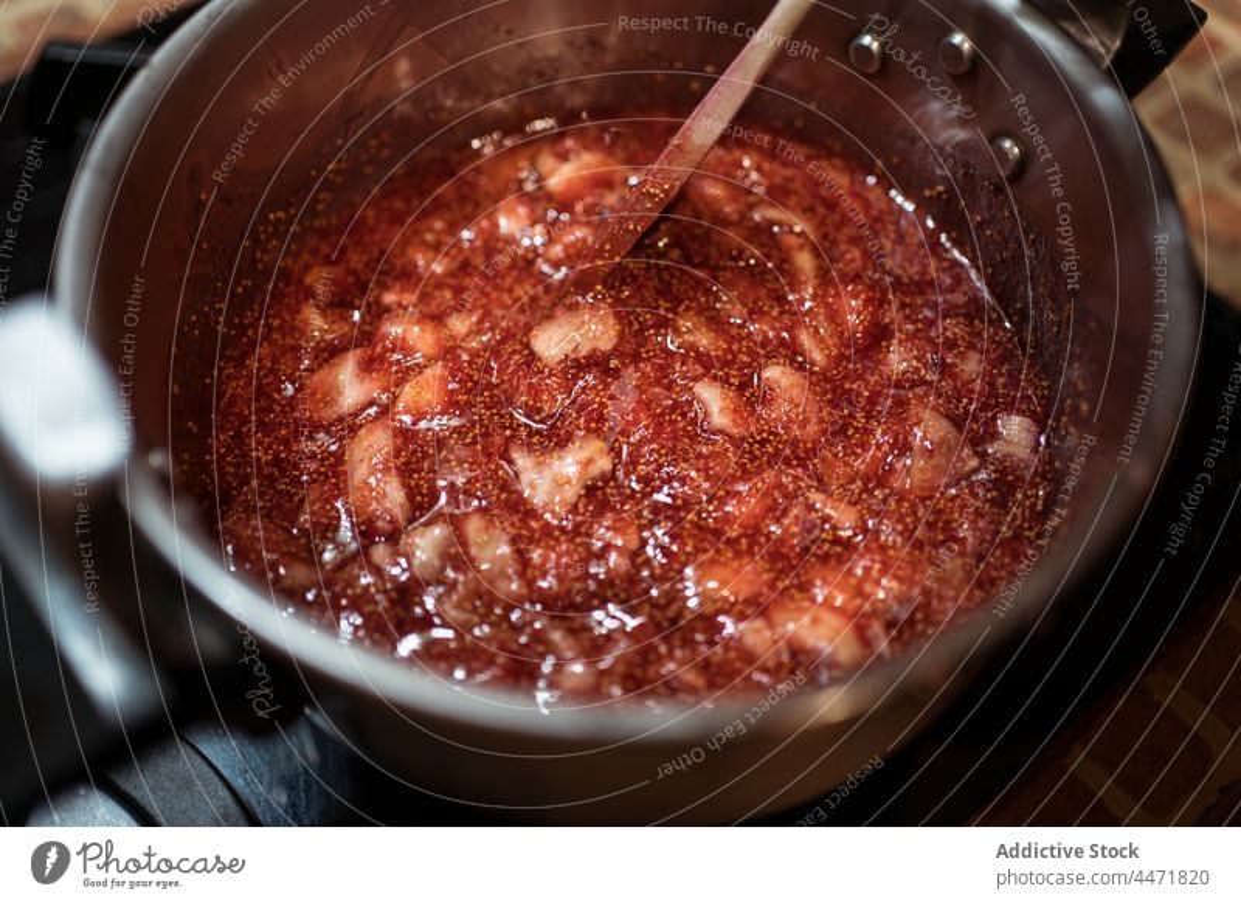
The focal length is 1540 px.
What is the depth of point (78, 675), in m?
0.353
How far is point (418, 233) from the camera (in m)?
0.435
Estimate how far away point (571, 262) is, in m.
0.431
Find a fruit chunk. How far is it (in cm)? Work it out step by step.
Position in the image: (560, 473)
Edges: (521, 491), (610, 452)
Span in the image = sqrt((610 - 521)^2 + (491 - 452)^2) = 97 px
Actual span: about 2.4 cm
Depth = focal length * actual span / span in the image = 1540 * 2.4 / 97 = 38.1 cm
